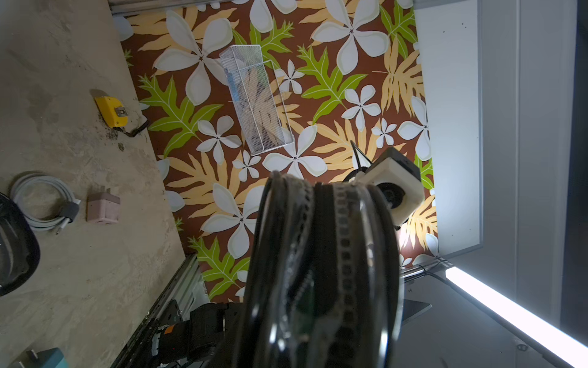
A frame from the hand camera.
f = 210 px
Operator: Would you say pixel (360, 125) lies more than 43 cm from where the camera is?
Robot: Yes
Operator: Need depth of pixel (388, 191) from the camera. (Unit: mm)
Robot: 141 mm
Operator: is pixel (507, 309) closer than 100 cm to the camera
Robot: Yes
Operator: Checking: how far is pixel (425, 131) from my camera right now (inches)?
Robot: 30.6 in
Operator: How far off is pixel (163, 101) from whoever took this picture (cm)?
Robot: 64.9 cm
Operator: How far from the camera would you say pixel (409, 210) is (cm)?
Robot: 14.0 cm
